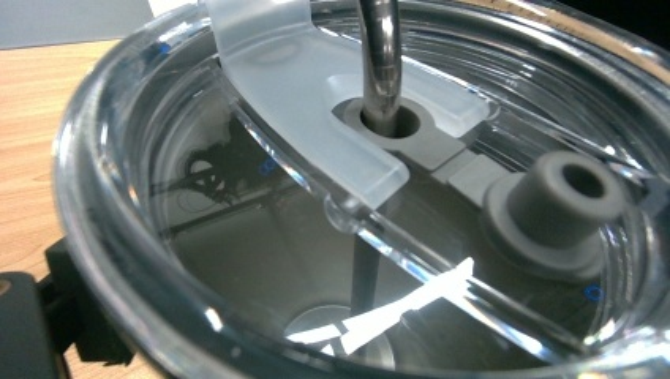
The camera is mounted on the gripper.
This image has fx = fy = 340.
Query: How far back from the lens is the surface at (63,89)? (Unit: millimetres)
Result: Roughly 307 millimetres from the viewpoint.
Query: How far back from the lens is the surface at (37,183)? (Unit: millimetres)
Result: Roughly 234 millimetres from the viewpoint.
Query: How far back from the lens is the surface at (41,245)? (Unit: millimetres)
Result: Roughly 204 millimetres from the viewpoint.
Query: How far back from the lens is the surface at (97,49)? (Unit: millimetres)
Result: Roughly 358 millimetres from the viewpoint.
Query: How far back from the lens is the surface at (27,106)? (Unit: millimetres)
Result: Roughly 286 millimetres from the viewpoint.
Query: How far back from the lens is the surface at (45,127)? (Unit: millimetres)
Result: Roughly 272 millimetres from the viewpoint.
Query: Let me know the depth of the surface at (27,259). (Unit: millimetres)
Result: I'd say 198 millimetres.
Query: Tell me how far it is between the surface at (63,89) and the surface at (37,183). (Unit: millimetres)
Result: About 121 millimetres.
